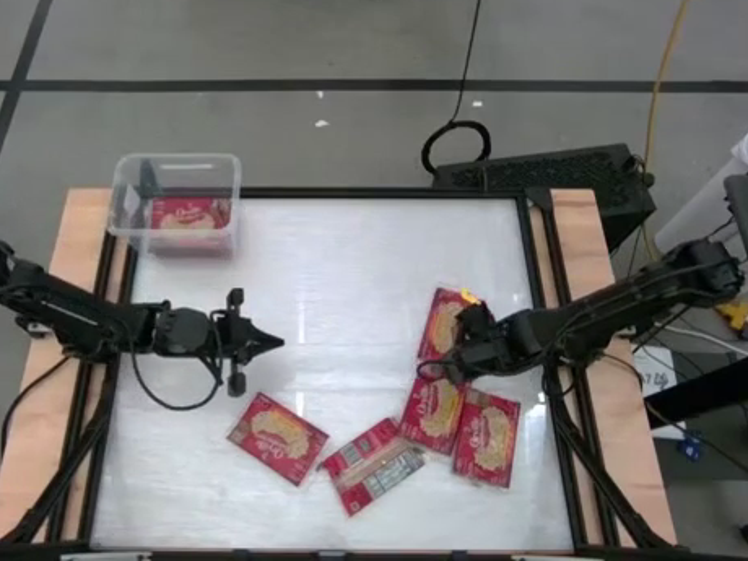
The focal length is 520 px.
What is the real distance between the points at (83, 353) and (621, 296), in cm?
85.8
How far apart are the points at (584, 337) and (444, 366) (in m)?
0.239
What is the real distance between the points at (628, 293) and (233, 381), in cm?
59.4
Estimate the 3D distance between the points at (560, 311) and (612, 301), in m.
0.067
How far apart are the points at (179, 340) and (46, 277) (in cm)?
20.3
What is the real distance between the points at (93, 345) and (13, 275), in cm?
24.6
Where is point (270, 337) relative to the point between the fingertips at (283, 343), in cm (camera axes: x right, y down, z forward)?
-2.2, -1.4, -1.5
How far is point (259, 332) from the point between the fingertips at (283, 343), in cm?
5.3
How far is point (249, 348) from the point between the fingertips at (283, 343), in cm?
7.3
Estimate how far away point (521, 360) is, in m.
0.812
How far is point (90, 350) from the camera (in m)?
0.910
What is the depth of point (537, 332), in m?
0.746
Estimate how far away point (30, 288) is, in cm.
70.0
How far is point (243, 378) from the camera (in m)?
0.845
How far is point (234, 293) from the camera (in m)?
0.893
